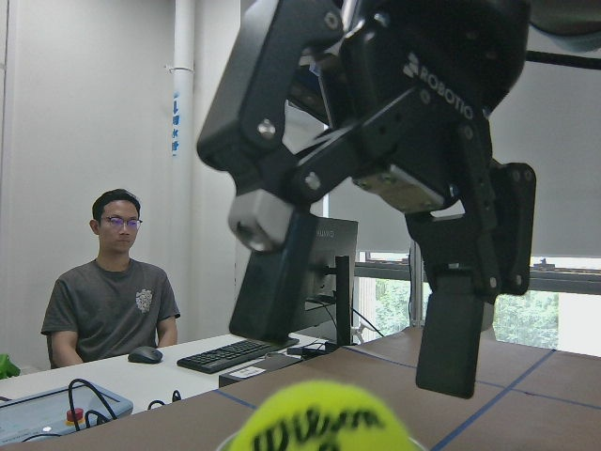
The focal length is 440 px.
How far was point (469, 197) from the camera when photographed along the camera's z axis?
167 millimetres

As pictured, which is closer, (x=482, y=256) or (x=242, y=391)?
(x=482, y=256)

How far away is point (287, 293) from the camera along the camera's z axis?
0.124 meters

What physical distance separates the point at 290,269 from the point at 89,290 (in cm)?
167.9

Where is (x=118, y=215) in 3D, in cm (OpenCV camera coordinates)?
(-68.0, -4.4, 163.0)

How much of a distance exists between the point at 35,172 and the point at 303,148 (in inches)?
97.89

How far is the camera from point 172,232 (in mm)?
2536

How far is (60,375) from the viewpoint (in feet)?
3.843

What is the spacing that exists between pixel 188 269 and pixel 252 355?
1.332m

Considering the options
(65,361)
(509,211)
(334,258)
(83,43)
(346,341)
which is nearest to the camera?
(509,211)

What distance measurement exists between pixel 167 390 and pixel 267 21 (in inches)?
43.20

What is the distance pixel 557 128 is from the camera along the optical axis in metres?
2.179

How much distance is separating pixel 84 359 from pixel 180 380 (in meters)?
0.624

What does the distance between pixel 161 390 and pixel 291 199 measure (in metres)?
1.084

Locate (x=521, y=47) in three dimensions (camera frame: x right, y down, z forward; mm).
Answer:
(81, -66, 159)

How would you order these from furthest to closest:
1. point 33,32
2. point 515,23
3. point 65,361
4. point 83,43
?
point 83,43
point 33,32
point 65,361
point 515,23

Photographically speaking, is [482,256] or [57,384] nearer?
[482,256]

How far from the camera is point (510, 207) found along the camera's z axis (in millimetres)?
189

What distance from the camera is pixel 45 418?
0.839 metres

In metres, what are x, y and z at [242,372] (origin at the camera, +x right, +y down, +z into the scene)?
(-0.134, 0.338, 1.014)

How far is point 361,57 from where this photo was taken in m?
0.140

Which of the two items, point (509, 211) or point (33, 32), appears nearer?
point (509, 211)

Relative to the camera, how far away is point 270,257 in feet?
0.417
